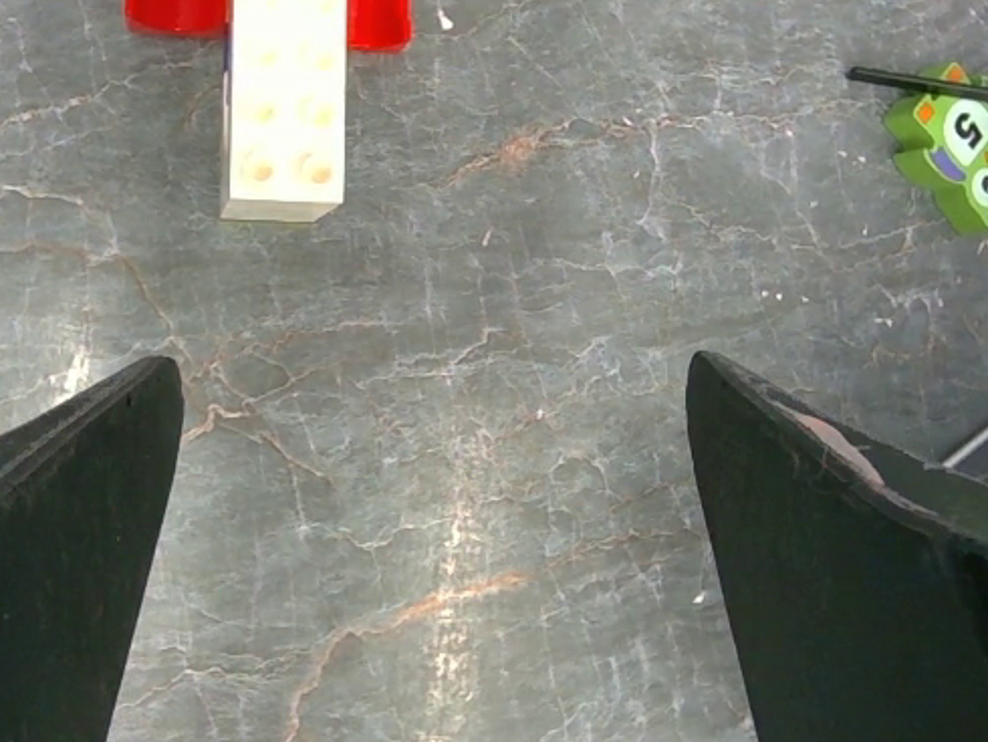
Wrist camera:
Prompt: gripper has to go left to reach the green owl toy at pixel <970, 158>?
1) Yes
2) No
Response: 2

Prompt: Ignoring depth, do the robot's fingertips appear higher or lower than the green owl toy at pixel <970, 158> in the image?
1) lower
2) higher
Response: 1

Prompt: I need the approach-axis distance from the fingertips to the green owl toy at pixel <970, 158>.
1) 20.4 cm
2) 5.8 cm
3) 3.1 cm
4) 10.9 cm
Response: 1

